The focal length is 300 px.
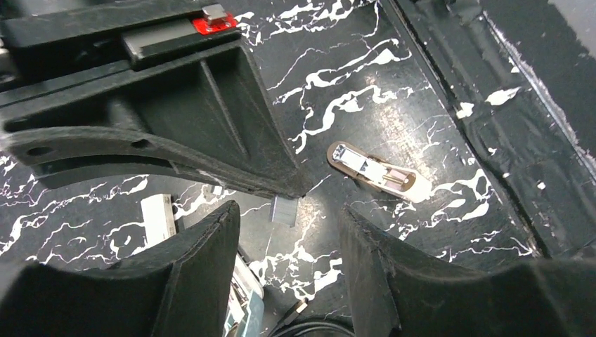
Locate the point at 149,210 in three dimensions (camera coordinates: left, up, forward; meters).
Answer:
(0.156, -0.042, 0.330)

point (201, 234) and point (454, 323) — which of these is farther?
point (201, 234)

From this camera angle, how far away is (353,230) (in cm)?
10.5

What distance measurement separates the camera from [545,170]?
27.4 centimetres

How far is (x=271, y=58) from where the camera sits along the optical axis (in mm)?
344

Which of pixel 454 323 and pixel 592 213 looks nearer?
pixel 454 323

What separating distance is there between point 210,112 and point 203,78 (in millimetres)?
15

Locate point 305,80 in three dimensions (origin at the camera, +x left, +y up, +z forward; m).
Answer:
(-0.014, 0.100, 0.333)

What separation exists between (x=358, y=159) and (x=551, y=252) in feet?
0.615

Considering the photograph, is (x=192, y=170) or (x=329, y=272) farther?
(x=329, y=272)

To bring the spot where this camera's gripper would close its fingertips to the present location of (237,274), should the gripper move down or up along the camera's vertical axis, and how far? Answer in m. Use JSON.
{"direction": "down", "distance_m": 0.085}

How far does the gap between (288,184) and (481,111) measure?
244 mm

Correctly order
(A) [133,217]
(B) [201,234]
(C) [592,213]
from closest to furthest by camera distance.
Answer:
(B) [201,234] → (C) [592,213] → (A) [133,217]

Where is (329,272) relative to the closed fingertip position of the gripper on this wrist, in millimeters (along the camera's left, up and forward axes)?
(-40, -83, 153)

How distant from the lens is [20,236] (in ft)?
1.275

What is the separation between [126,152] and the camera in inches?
4.83

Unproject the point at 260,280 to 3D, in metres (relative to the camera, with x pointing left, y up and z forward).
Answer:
(0.033, -0.114, 0.316)

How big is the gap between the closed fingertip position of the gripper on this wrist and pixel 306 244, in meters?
0.172

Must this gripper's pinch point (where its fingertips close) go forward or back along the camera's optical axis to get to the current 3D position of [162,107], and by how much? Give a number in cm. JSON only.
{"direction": "back", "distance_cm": 2.1}

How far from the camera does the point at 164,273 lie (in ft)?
0.210

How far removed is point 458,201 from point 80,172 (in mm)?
295

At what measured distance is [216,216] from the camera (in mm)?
118

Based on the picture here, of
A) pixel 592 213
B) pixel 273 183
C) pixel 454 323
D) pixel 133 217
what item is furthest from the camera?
pixel 133 217

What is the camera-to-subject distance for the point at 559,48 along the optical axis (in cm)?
28.2

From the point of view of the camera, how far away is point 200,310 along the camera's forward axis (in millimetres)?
83

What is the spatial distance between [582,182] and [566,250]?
6.2cm

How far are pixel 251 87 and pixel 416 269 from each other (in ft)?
0.362
